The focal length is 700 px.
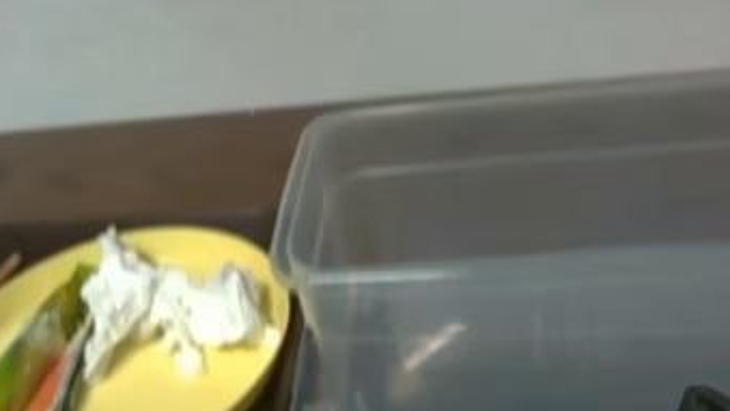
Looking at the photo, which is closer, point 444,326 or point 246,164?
point 444,326

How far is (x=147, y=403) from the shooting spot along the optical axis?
329 millimetres

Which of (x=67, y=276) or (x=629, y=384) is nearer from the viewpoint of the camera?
(x=629, y=384)

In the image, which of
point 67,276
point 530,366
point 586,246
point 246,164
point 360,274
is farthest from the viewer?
point 246,164

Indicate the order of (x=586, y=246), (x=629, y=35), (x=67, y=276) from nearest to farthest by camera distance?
(x=586, y=246)
(x=67, y=276)
(x=629, y=35)

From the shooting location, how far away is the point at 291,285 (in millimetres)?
242

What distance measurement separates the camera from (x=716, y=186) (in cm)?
35.7

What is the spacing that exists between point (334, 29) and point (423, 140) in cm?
27.5

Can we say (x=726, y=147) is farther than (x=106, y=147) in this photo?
No

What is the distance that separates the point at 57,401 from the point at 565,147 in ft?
0.892

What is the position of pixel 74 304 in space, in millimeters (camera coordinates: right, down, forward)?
(-159, 54, 371)

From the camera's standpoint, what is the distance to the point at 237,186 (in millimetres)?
511

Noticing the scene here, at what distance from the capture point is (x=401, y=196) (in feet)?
1.185

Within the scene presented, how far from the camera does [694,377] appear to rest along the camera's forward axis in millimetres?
272

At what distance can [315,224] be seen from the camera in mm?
301

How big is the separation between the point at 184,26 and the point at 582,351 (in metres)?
0.457

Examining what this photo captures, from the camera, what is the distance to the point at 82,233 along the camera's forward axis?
0.468m

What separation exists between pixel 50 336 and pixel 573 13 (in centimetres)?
45.4

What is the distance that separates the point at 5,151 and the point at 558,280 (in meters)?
0.551

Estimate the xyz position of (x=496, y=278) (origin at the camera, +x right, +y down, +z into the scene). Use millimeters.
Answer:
(43, 24, 234)

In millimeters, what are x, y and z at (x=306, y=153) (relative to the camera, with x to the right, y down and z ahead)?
(-27, -24, 318)

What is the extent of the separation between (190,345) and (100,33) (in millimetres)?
369

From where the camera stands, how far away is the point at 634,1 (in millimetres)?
562
